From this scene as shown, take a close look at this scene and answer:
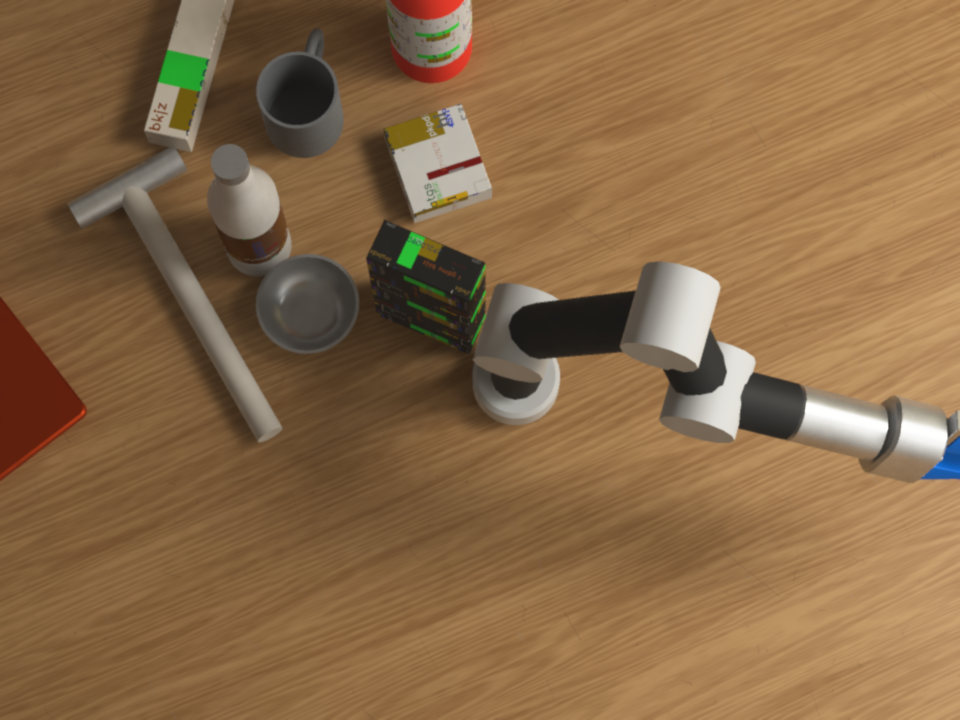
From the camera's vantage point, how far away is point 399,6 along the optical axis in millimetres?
1843

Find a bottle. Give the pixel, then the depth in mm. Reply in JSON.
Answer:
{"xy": [247, 213], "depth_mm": 1798}

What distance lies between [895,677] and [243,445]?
2.000ft

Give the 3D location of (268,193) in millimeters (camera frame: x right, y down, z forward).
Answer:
(-179, -141, 1808)

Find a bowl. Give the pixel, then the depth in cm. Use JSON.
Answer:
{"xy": [307, 303], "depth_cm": 194.0}

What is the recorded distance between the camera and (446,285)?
176.0 centimetres

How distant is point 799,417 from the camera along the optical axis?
1635mm

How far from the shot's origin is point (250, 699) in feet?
6.10

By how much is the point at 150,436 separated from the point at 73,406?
73 millimetres

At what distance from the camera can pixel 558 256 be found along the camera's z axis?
76.95 inches

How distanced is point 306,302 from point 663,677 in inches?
18.25

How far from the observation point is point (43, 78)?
2.00m

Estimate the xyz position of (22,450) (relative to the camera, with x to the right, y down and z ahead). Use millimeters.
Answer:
(-407, 80, 1900)

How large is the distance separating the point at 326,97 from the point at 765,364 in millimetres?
475

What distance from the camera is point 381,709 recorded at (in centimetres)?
185.6

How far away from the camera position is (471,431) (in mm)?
1915
